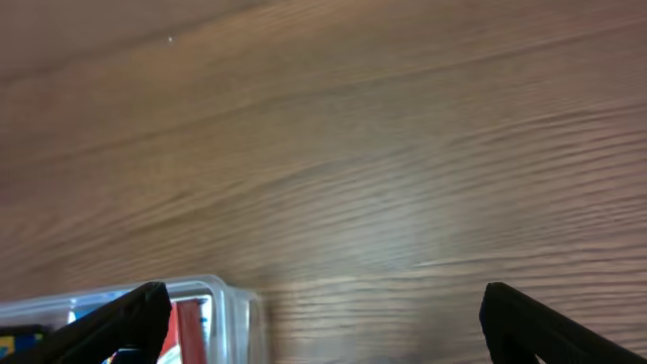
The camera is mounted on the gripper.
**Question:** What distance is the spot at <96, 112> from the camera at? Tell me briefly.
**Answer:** Seen from the camera, the spot at <96, 112> lies at a depth of 465 mm.

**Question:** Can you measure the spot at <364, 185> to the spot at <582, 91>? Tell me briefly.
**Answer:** The straight-line distance between the spot at <364, 185> and the spot at <582, 91> is 239 mm.

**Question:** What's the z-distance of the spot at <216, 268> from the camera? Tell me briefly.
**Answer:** From the viewpoint of this photo, the spot at <216, 268> is 354 mm away.

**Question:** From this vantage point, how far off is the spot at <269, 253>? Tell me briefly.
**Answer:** The z-distance from the camera to the spot at <269, 253> is 347 mm.

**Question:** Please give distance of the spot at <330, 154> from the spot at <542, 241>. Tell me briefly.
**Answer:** The straight-line distance between the spot at <330, 154> and the spot at <542, 241> is 220 mm.

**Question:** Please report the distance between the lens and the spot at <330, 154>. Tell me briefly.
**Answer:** The estimated depth of the spot at <330, 154> from the camera is 367 mm.

